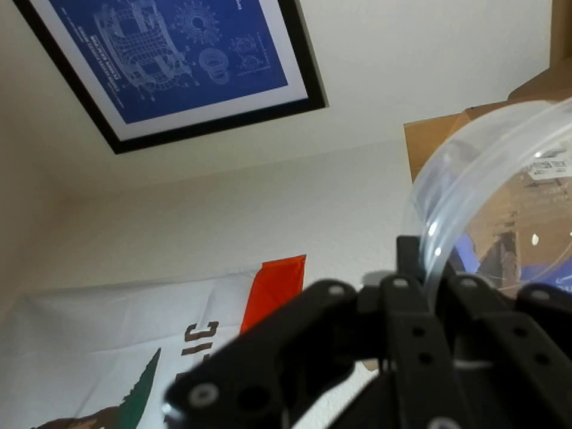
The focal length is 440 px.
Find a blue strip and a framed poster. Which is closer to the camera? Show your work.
Blue strip: at (571, 282), depth ≈ 19.8 cm
Framed poster: at (186, 56), depth ≈ 129.9 cm
Comparison: 19.8 < 129.9
Answer: blue strip
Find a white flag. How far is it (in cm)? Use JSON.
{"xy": [109, 333], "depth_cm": 105.3}
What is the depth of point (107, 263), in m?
1.27
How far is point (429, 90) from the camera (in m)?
1.34
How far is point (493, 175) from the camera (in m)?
0.13
